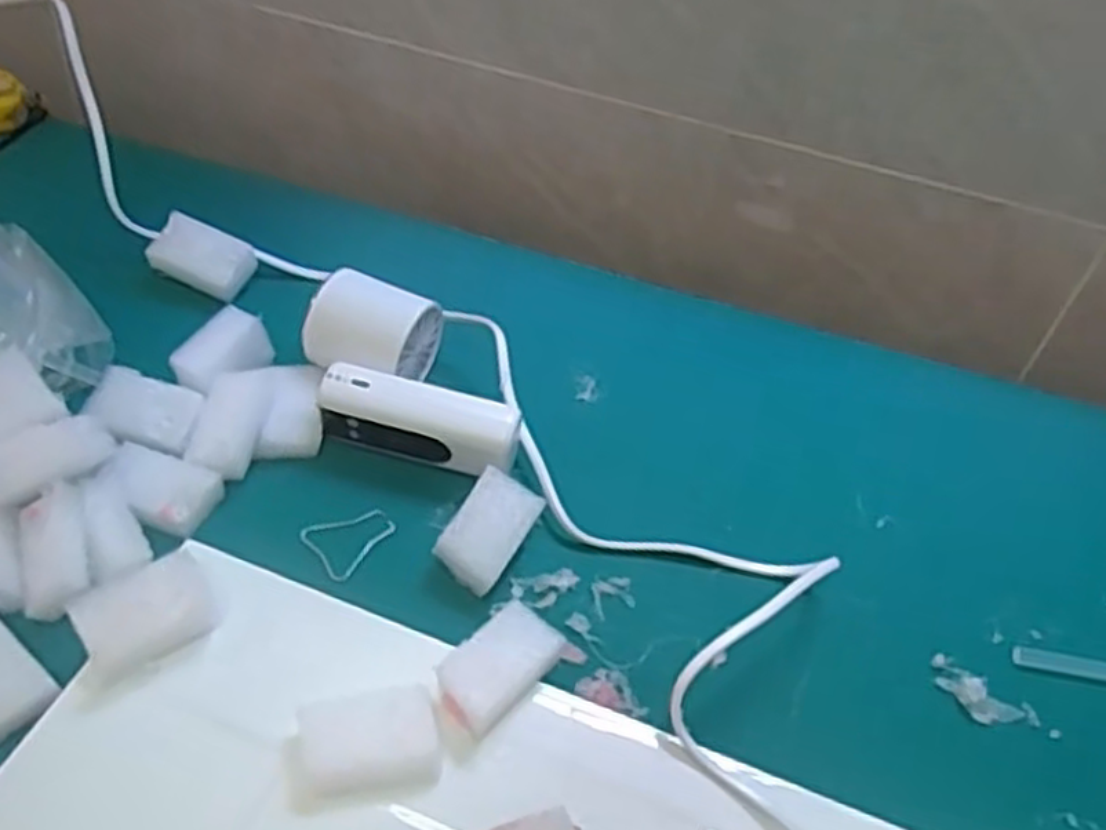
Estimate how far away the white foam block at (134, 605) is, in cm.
38.6
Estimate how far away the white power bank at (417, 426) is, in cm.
47.2
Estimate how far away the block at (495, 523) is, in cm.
44.3
